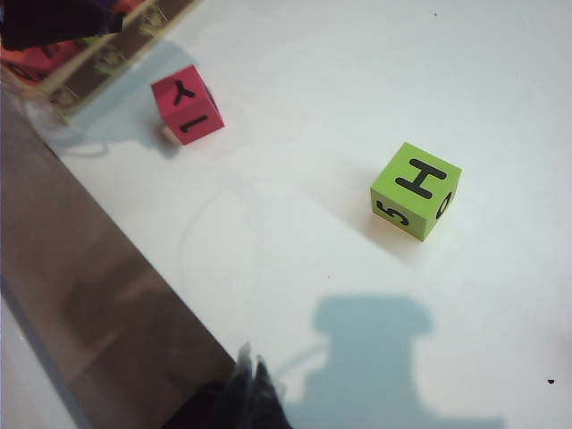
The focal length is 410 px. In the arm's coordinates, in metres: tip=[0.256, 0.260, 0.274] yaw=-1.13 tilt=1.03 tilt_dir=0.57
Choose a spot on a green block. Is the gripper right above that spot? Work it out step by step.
Green block: at (414, 189)
Spot straight below the gripper: (347, 405)
Error right in the image ≈ 0.062 m
Error up in the image ≈ 0.152 m
Image right, in the arm's axes = (cos(yaw), sin(yaw)) = (cos(-1.13), sin(-1.13)) = (0.427, -0.904)
Image up, in the arm's axes = (-sin(yaw), cos(yaw)) = (0.904, 0.427)
Move = error right * image right + error up * image up = 0.062 * (0.427, -0.904) + 0.152 * (0.904, 0.427) = (0.164, 0.009) m
Goal = tip + move = (0.256, 0.260) + (0.164, 0.009) = (0.420, 0.269) m
Distance to move = sqrt(0.164^2 + 0.009^2) = 0.164 m
Lined up (within 0.02 m)? 0.164 >= 0.02, so no
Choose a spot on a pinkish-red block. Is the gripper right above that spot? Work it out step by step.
Pinkish-red block: at (185, 103)
Spot straight below the gripper: (347, 405)
Error right in the image ≈ -0.146 m
Error up in the image ≈ 0.267 m
Image right, in the arm's axes = (cos(yaw), sin(yaw)) = (cos(-1.13), sin(-1.13)) = (0.427, -0.904)
Image up, in the arm's axes = (-sin(yaw), cos(yaw)) = (0.904, 0.427)
Move = error right * image right + error up * image up = -0.146 * (0.427, -0.904) + 0.267 * (0.904, 0.427) = (0.179, 0.246) m
Goal = tip + move = (0.256, 0.260) + (0.179, 0.246) = (0.435, 0.506) m
Distance to move = sqrt(0.179^2 + 0.246^2) = 0.304 m
Lined up (within 0.02 m)? 0.304 >= 0.02, so no
